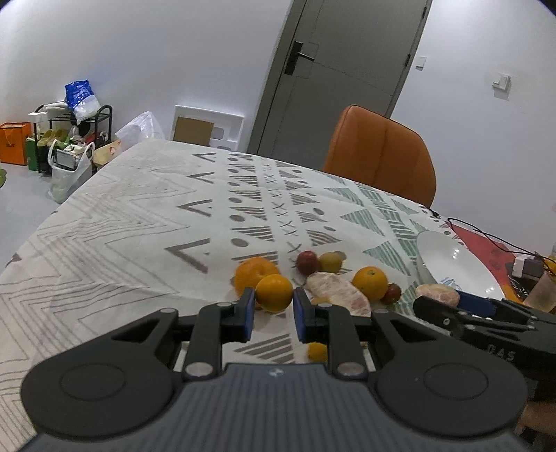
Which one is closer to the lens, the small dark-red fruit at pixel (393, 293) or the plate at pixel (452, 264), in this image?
the small dark-red fruit
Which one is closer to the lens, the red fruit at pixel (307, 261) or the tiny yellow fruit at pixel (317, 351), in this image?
the tiny yellow fruit
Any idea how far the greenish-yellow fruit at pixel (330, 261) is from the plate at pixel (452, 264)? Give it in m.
around 0.269 m
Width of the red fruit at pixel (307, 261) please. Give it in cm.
around 2.3 cm
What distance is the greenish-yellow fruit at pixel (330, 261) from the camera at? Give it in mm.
around 269 mm
